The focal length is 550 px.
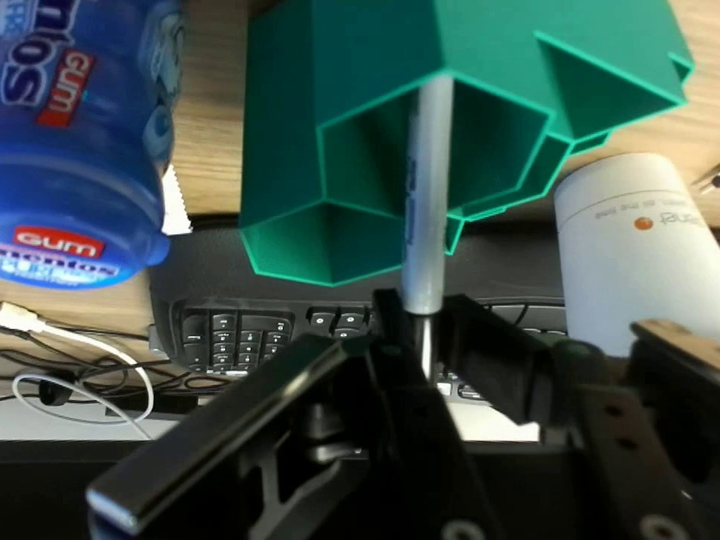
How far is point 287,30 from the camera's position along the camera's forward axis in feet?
0.554

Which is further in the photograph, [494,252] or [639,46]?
[494,252]

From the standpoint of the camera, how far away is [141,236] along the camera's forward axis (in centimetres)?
13.6

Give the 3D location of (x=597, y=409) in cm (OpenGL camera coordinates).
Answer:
(4.3, -2.5, -10.2)

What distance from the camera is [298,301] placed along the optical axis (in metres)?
0.348

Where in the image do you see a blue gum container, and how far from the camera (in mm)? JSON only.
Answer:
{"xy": [56, 164], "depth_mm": 122}

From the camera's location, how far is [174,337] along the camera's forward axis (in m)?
0.384

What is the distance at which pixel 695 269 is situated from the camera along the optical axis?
23.5 centimetres

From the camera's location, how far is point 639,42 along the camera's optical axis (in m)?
0.159

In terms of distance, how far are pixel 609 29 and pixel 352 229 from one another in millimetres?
93

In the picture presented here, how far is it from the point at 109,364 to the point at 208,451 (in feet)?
1.672

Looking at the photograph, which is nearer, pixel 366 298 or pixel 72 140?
pixel 72 140

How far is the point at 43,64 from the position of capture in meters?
0.130

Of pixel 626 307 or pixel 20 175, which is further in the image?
pixel 626 307

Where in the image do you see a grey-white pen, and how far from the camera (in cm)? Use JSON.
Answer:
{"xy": [429, 187], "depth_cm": 15.1}

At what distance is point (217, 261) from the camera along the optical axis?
31.5 centimetres

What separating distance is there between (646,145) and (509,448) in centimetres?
21.0

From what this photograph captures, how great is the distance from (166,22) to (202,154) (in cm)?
9.2

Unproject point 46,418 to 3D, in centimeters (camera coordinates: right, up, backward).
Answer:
(-39.2, -18.5, -66.9)
